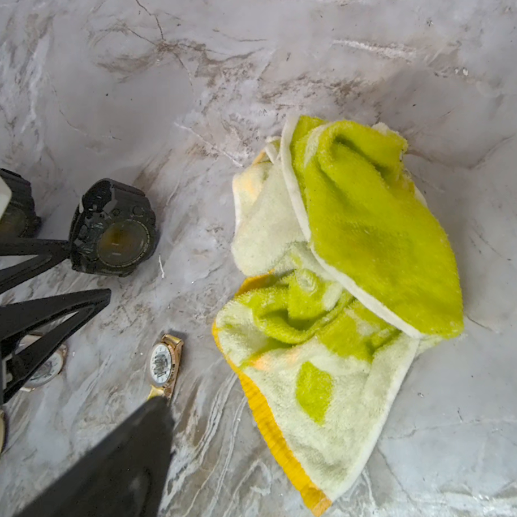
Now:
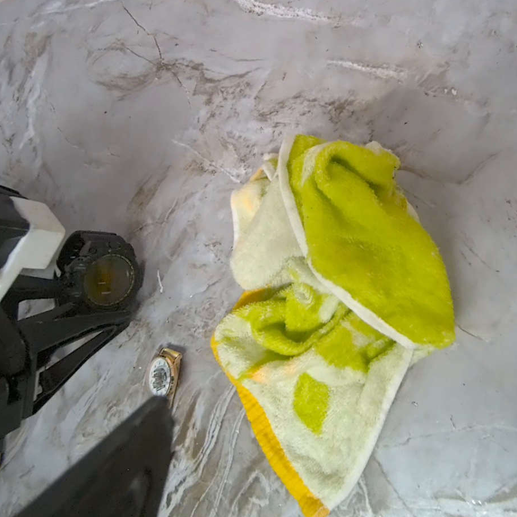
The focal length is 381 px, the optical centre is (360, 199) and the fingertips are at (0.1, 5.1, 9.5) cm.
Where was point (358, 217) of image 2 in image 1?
[363, 201]
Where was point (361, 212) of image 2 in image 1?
[367, 196]
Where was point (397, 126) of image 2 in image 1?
[405, 109]
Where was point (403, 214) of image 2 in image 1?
[411, 198]
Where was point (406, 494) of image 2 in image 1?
[411, 487]
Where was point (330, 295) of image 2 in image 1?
[334, 282]
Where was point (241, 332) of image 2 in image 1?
[242, 319]
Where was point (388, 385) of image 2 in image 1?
[393, 376]
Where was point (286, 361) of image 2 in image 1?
[288, 349]
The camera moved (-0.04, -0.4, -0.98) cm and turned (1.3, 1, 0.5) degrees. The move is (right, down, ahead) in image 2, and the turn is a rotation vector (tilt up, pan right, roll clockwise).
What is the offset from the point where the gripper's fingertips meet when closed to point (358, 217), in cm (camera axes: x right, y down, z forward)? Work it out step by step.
Same point in image 1: (363, 201)
Lens distortion: small
With the camera's turn undone = (363, 201) rotated by (-1.3, -1, -0.5) degrees = (356, 210)
Shift in y = 210 − 217 = -7 px, too small to triangulate
Estimated depth ≈ 21.1 cm
Right of the camera = (x − centre x) × depth ÷ focal length = (358 − 360) × 21.1 ÷ 381 = -0.1 cm
Down from the camera = (y − centre y) × depth ÷ focal length = (217 − 199) × 21.1 ÷ 381 = 1.0 cm
Offset = (right, down, depth) − fingertips = (-0.1, 1.0, 21.1) − (0.1, 5.1, 9.5) = (-0.2, -4.1, 11.6) cm
If I closed now, would that point be between the fingertips? no
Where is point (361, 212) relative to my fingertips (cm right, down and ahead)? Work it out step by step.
Same point in image 1: (367, 196)
Lens distortion: small
With the camera's turn undone = (367, 196) rotated by (-1.3, -1, -0.5) degrees = (360, 205)
Shift in y = 205 − 212 = -7 px, too small to triangulate
Estimated depth ≈ 21.0 cm
Right of the camera = (x − centre x) × depth ÷ focal length = (361 − 360) × 21.0 ÷ 381 = 0.1 cm
Down from the camera = (y − centre y) × depth ÷ focal length = (212 − 199) × 21.0 ÷ 381 = 0.7 cm
Offset = (right, down, depth) − fingertips = (0.1, 0.7, 21.0) − (0.1, 5.1, 9.5) = (0.0, -4.4, 11.5) cm
If I closed now, would that point be between the fingertips? no
